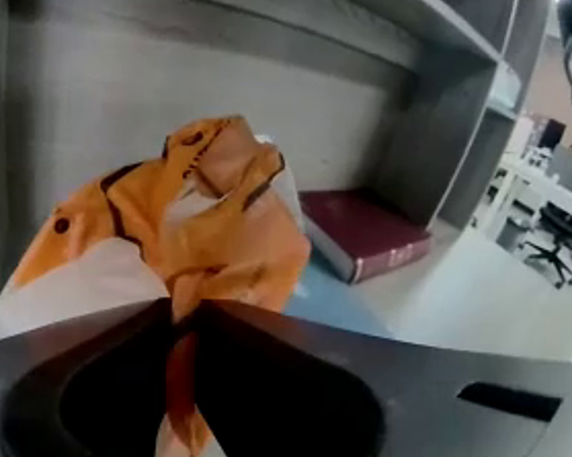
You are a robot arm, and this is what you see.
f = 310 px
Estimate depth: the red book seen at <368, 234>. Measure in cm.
The z-distance from the camera to the red book seen at <368, 234> is 47.1 cm.
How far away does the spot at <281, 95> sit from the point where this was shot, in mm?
Seen from the camera, the spot at <281, 95> lies at a depth of 372 mm.
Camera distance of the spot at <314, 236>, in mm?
The spot at <314, 236> appears at a camera distance of 442 mm.
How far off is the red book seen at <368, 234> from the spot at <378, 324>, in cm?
In the real scene, the spot at <378, 324> and the red book seen at <368, 234> are separated by 13.5 cm, point to point.
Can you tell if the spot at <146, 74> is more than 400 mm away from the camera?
No.
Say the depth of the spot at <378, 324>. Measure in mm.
From where the picture was taken, the spot at <378, 324> is about 381 mm away.
